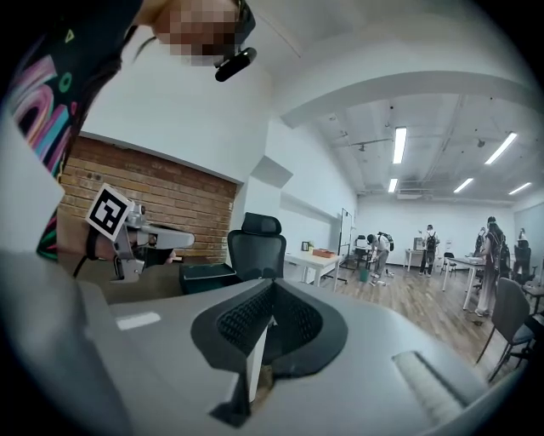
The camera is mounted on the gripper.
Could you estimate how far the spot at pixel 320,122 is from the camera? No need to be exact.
Looks like 1.9 metres.
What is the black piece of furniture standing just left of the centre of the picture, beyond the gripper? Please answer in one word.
Chair
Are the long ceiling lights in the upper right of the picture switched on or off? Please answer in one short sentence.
The ceiling lights are switched on.
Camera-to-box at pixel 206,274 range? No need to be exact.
I'd say 0.5 metres.
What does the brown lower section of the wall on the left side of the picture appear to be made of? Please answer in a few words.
Brown bricks
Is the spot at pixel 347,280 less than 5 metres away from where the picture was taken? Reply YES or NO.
YES
